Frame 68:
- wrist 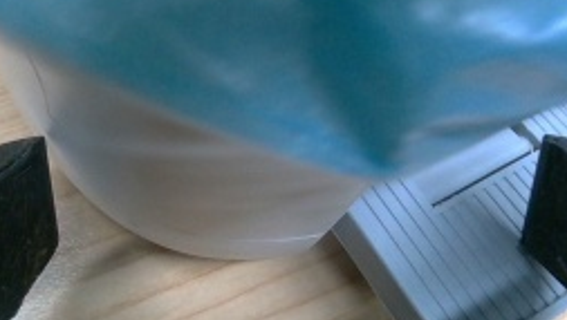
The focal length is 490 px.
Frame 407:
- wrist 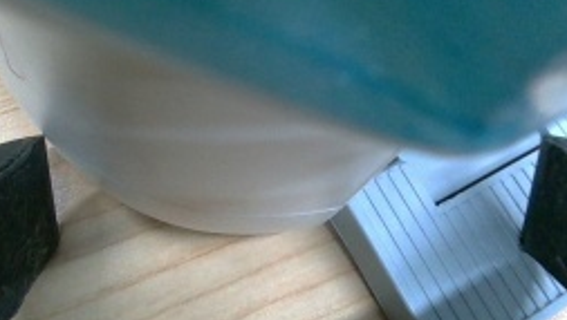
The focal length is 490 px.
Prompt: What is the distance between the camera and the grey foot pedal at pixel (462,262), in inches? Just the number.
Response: 4.0

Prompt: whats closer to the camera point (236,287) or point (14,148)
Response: point (14,148)

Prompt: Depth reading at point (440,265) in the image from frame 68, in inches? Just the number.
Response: 3.5

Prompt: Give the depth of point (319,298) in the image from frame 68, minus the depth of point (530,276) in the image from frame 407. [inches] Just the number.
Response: 0.8

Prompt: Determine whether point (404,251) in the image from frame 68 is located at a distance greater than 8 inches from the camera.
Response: no

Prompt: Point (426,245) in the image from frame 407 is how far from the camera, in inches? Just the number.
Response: 4.0

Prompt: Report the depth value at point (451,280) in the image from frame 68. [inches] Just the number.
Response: 3.5

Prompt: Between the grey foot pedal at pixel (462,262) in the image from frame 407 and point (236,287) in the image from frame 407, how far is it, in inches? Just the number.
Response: 1.8

